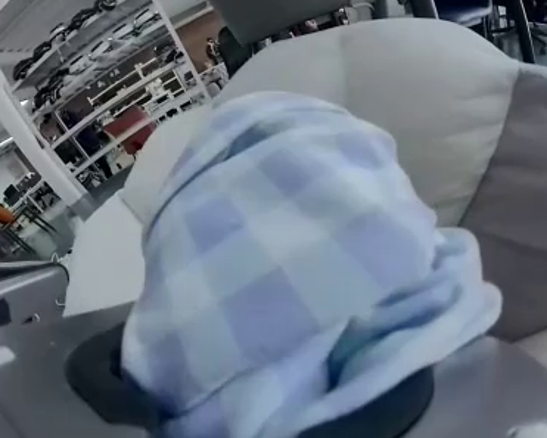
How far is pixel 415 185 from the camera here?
247 mm

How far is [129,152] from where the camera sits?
2669 millimetres

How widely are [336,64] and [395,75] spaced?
87mm

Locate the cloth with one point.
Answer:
(288, 242)

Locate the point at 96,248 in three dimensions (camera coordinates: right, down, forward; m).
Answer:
(-0.306, 0.062, 0.322)

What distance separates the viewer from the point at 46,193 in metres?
4.451

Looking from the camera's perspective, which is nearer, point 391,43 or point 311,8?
point 391,43

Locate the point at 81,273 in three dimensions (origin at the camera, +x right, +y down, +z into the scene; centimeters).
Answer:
(-31.8, 10.4, 29.7)

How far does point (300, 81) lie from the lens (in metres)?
0.283

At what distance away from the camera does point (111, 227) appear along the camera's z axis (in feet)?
1.118

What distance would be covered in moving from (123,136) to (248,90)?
7.944 ft

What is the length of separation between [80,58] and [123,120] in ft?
3.144

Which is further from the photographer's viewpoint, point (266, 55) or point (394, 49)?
point (266, 55)

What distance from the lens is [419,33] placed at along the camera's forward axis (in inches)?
8.25

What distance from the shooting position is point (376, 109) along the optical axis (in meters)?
0.249

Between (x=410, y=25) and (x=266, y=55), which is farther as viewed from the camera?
(x=266, y=55)

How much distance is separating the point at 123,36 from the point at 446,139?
8.434 ft

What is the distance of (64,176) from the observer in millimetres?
1907
